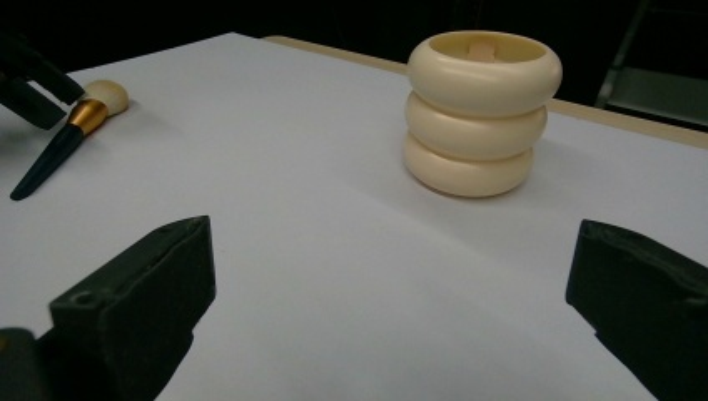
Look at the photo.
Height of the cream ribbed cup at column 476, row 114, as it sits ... 9.7 cm
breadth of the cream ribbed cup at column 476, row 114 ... 9.5 cm
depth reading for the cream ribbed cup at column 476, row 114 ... 23.1 cm
